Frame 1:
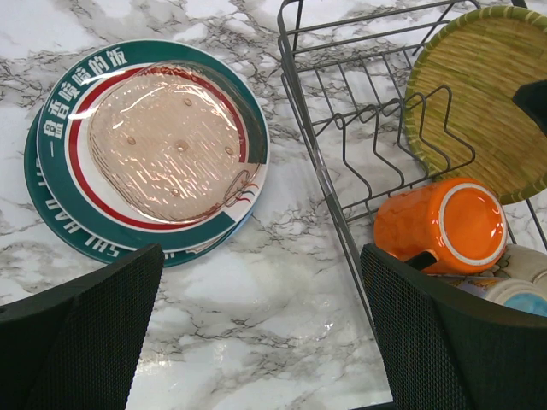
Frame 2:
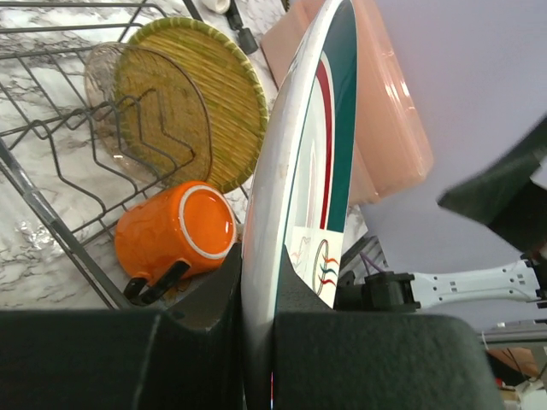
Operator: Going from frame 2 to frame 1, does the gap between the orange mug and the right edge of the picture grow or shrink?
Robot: Shrink.
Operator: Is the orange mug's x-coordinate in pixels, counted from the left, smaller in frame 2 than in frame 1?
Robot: Yes.
